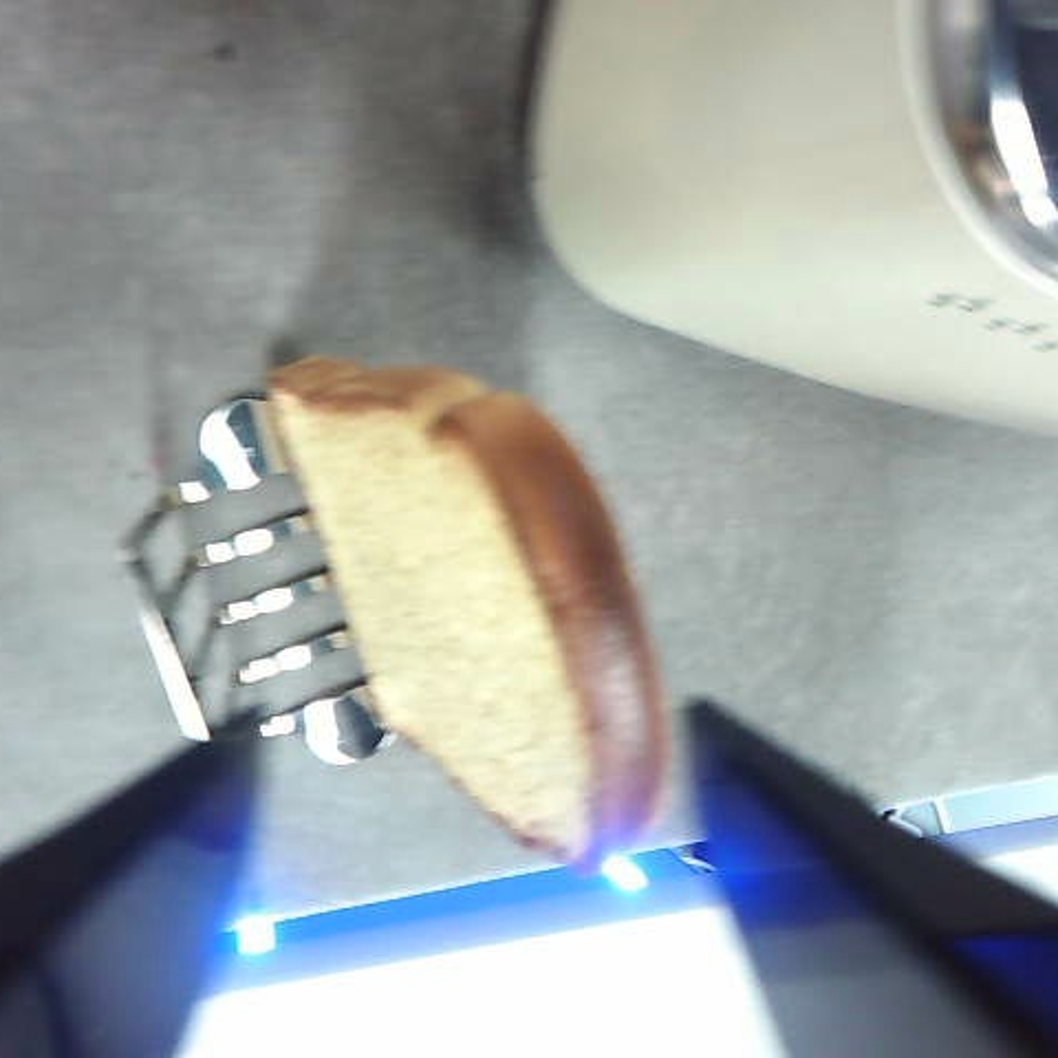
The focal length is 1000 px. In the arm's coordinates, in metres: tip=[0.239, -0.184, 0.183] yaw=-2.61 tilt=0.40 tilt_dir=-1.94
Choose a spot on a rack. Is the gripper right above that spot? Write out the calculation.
Rack: at (230, 598)
Going straight down, the gripper lands at: (293, 557)
Offset right in the picture ≈ -0.018 m
Offset up in the picture ≈ -0.011 m
Picture right, in the arm's axes = (cos(yaw), sin(yaw)) = (cos(-2.61), sin(-2.61)) = (-0.862, -0.507)
Picture up, in the arm's axes = (-sin(yaw), cos(yaw)) = (0.507, -0.862)
Move = offset right × picture right + offset up × picture up = -0.018 × (-0.862, -0.507) + (-0.011) × (0.507, -0.862) = (0.010, 0.019) m
New position = tip + move = (0.239, -0.184) + (0.010, 0.019) = (0.249, -0.165) m
Distance to move = √(0.010² + 0.019²) = 0.021 m
Lined up (within 0.02 m)? 0.021 ≥ 0.02, so no
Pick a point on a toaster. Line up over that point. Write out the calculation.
Toaster: at (748, 199)
Going straight down, the gripper lands at: (293, 557)
Offset right in the picture ≈ 0.072 m
Offset up in the picture ≈ 0.083 m
Picture right, in the arm's axes = (cos(yaw), sin(yaw)) = (cos(-2.61), sin(-2.61)) = (-0.862, -0.507)
Picture up, in the arm's axes = (-sin(yaw), cos(yaw)) = (0.507, -0.862)
Move = offset right × picture right + offset up × picture up = 0.072 × (-0.862, -0.507) + 0.083 × (0.507, -0.862) = (-0.020, -0.108) m
New position = tip + move = (0.239, -0.184) + (-0.020, -0.108) = (0.219, -0.292) m
Distance to move = √((-0.020)² + (-0.108)²) = 0.110 m
Lined up before moving (within 0.02 m)? 0.110 ≥ 0.02, so no
